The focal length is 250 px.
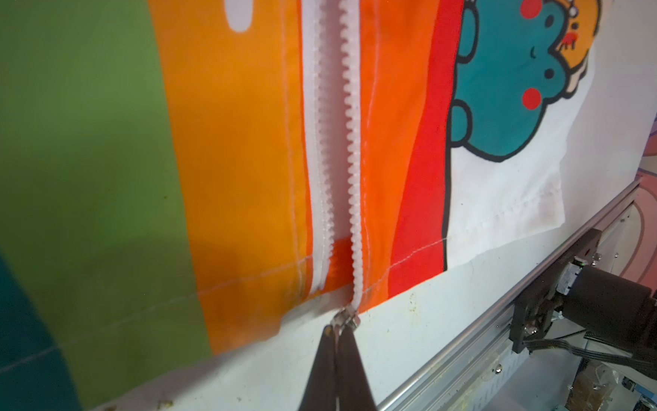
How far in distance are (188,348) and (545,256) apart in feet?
1.051

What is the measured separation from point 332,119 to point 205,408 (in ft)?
0.359

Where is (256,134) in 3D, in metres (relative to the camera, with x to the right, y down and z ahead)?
(-0.021, -0.019, 0.072)

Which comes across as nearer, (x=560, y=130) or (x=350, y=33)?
(x=350, y=33)

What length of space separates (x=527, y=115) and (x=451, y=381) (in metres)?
0.200

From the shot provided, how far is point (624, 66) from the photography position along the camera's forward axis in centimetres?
22.6

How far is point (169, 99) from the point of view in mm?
60

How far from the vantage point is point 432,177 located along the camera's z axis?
0.383ft

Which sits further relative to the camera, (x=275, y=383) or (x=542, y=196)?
(x=542, y=196)

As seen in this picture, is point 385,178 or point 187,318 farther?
point 385,178

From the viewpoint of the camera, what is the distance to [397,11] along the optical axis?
0.260 feet

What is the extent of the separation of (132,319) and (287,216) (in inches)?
2.03

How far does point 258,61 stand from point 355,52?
0.030 metres

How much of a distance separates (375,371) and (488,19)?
0.579ft

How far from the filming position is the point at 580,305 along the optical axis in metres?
0.261

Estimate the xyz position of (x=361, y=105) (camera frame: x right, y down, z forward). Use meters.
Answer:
(0.011, -0.032, 0.084)

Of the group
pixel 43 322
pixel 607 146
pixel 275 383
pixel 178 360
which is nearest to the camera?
pixel 43 322

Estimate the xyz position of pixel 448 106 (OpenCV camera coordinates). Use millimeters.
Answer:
(52, -41, 108)

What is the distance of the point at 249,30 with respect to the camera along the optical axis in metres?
0.064

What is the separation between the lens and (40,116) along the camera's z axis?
0.051 meters

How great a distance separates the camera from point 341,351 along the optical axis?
79 millimetres

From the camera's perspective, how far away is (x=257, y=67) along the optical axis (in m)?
0.067

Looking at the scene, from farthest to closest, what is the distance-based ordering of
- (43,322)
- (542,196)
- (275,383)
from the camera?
(542,196) > (275,383) > (43,322)
